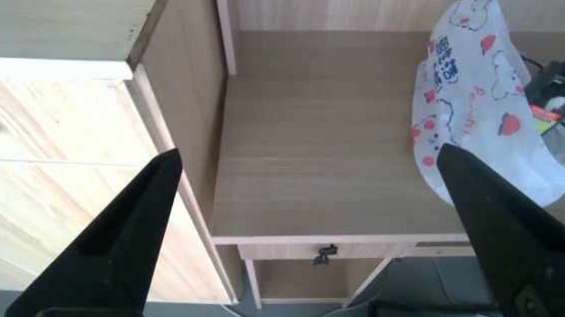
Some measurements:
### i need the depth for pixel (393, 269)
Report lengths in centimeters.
Approx. 113.8 cm

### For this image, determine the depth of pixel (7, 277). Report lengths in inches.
Approx. 34.2 in

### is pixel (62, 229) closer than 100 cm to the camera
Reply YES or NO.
YES

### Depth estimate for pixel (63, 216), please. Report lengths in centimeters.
Approx. 50.6 cm

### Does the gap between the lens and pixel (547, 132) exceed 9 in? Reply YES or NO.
YES

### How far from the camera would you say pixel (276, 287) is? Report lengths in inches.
Approx. 38.7 in

